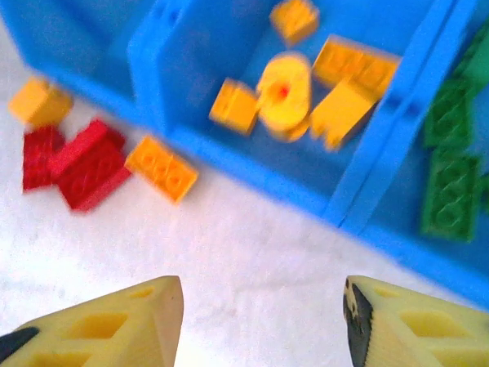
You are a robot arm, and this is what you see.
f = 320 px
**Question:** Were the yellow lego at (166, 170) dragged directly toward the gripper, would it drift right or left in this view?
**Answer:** Right

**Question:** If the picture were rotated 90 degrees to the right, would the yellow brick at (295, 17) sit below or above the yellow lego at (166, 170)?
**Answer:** Below

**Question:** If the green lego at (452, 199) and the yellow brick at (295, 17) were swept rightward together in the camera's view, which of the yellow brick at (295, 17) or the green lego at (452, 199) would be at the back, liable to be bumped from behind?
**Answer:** The yellow brick

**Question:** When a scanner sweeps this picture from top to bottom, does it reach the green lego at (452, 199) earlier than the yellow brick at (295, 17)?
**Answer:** No

